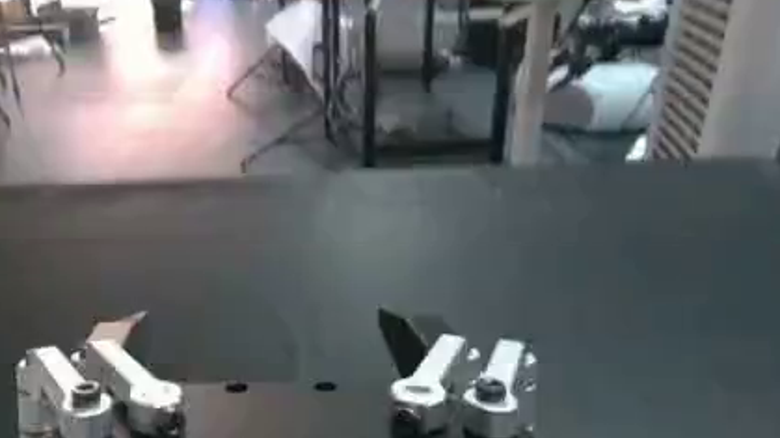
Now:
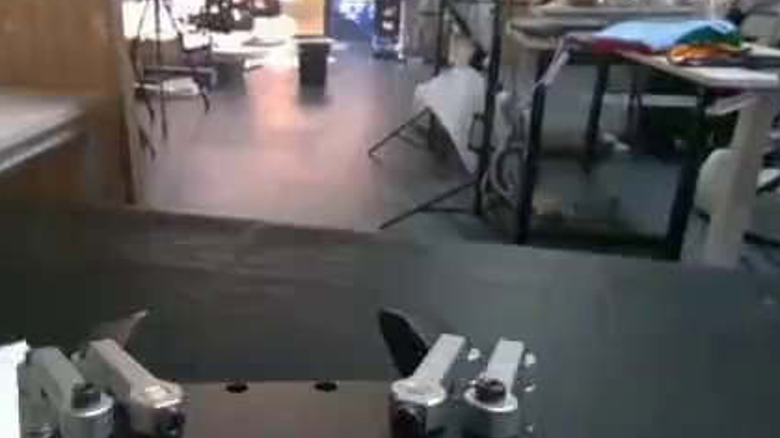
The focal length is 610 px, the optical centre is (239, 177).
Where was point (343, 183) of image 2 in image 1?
[204, 126]
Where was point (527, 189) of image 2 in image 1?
[369, 109]
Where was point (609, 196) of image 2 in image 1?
[445, 108]
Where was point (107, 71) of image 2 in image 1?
out of view
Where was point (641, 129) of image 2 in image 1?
[469, 43]
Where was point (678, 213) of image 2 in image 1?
[498, 116]
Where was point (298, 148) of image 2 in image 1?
[159, 96]
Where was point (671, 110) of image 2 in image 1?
[485, 23]
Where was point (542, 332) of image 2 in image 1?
[300, 246]
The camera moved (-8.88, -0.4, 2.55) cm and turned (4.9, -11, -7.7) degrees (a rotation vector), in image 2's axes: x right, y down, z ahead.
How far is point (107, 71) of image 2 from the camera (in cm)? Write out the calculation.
Match in image 1: out of view, so can't triangulate
Depth by eye ≈ 132.4 cm
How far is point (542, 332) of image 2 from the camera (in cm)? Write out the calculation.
Match in image 1: (300, 246)
Lens distortion: small
Without the rotation = (300, 246) rotated by (-4.9, 11, 7.7) degrees = (409, 319)
Disparity in x = 409 − 542 = -133 px
Pixels from centre = 409 − 239 = 170 px
Depth = (focal length × move right − pixels from centre × move ahead) ÷ disparity = (610 × (-8.88) − 170 × 2.55) ÷ (-133) = (-5416.8 − 433.5) ÷ (-133) = -5850.3 ÷ (-133) = 44.0 cm
